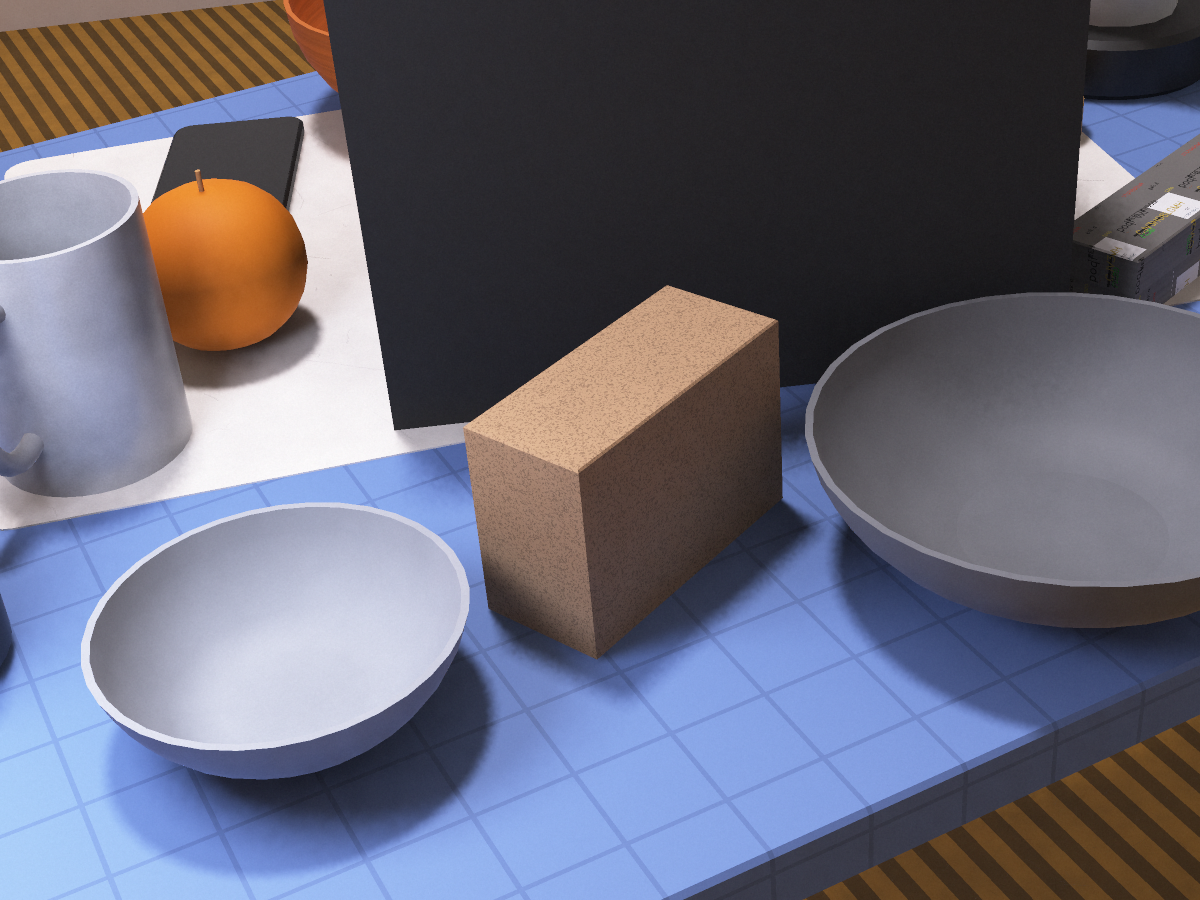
Depth estimate for the box located at 627,467, please.
[1] 66 centimeters
[2] 18 centimeters
[3] 42 centimeters
[4] 27 centimeters

1

Depth estimate for the bowl located at 277,638, please.
[1] 178 centimeters
[2] 111 centimeters
[3] 70 centimeters

3

Depth estimate for the spot at pixel 1149,513, please.
[1] 51 centimeters
[2] 102 centimeters
[3] 72 centimeters

3

